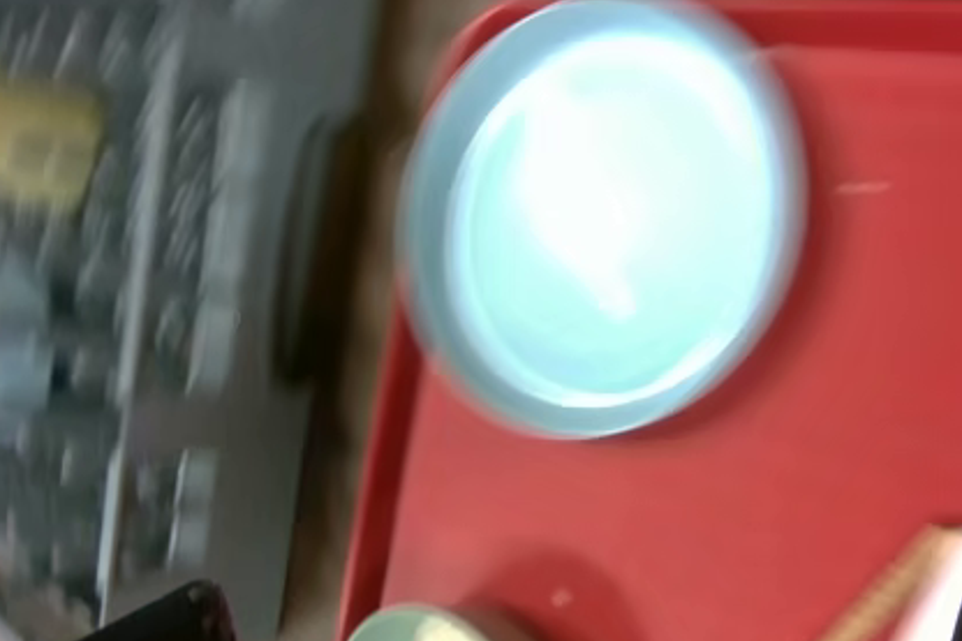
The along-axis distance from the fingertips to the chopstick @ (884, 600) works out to 13.9 cm.
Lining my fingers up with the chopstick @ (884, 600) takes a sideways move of 10.6 cm right.
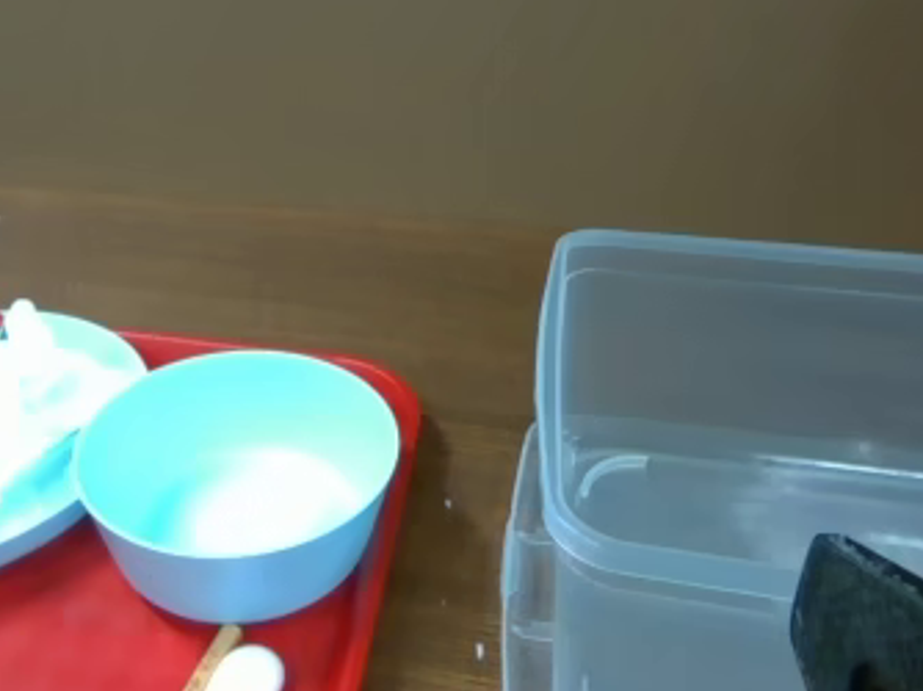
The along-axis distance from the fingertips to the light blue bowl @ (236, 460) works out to 24.0 cm.
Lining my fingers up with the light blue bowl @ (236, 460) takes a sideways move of 5.7 cm left.
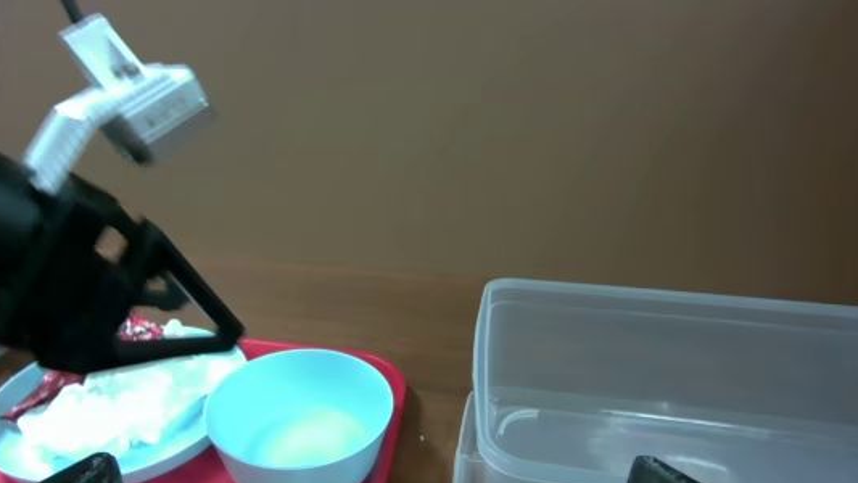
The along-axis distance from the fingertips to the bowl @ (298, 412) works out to 24.2 cm.
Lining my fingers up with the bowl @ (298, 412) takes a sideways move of 5.7 cm left.
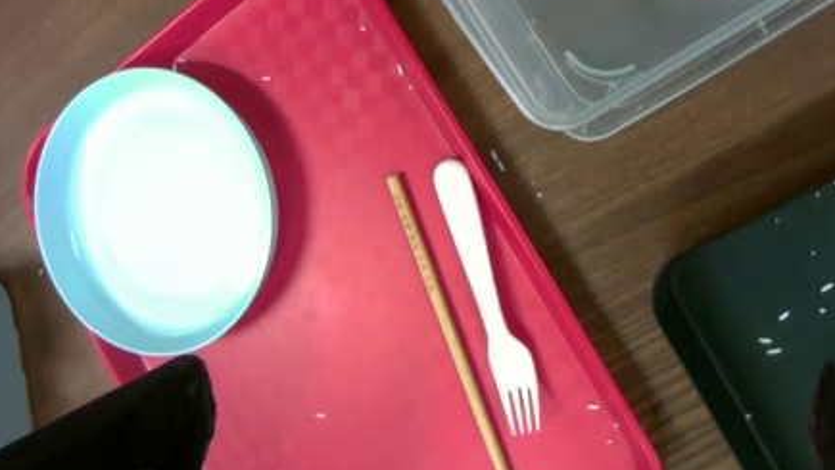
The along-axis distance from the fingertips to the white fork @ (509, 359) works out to 20.5 cm.
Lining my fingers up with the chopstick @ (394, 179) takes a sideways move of 7.1 cm left.
